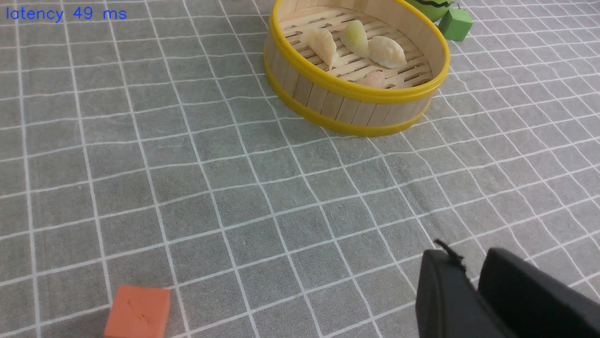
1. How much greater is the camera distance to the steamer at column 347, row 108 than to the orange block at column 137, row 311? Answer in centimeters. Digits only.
17.1
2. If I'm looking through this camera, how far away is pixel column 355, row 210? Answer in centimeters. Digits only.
43.1
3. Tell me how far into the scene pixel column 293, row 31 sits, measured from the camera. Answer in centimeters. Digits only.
53.9
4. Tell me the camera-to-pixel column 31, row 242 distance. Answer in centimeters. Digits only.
33.6
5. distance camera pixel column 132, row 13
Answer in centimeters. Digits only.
54.1
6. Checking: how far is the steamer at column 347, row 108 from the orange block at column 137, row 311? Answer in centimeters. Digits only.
28.7
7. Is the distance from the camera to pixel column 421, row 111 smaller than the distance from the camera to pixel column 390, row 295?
no
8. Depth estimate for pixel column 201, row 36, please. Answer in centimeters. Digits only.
54.7
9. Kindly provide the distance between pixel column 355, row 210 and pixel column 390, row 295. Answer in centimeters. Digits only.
9.1
